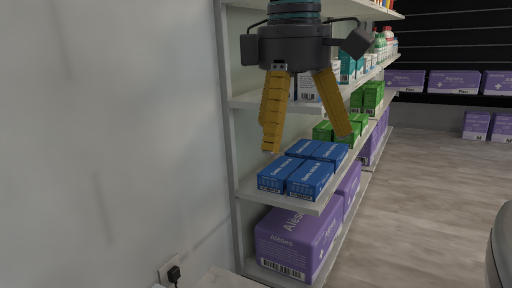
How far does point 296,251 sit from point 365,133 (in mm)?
894

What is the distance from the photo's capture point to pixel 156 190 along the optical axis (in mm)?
840

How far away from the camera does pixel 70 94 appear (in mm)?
604

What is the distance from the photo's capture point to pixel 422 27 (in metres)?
3.134

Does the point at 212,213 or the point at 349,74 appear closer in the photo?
the point at 212,213

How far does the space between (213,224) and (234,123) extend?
0.382 metres

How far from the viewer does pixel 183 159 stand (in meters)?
0.921

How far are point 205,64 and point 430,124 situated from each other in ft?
10.642

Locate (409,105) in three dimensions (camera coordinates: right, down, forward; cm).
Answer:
(176.0, -44.1, 344.1)

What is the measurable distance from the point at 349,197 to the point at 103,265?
1.228 m

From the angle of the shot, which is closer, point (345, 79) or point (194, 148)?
point (194, 148)

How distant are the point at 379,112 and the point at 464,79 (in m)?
1.328

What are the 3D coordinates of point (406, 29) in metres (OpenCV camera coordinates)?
(1.609, -1.224, 3.209)

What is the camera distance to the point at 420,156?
2.703 m

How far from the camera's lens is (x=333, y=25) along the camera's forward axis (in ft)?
6.528

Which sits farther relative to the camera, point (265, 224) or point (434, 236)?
point (434, 236)

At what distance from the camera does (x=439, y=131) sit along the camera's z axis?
131.62 inches

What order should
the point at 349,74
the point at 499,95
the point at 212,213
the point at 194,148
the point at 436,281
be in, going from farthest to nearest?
the point at 499,95 → the point at 436,281 → the point at 349,74 → the point at 212,213 → the point at 194,148

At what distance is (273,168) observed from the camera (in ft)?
3.858

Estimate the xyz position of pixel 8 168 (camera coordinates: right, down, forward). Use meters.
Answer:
(-0.435, 0.043, 0.528)

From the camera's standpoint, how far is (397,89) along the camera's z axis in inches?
124.40

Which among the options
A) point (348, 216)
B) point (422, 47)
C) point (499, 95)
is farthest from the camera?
point (422, 47)

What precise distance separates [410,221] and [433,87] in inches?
70.82
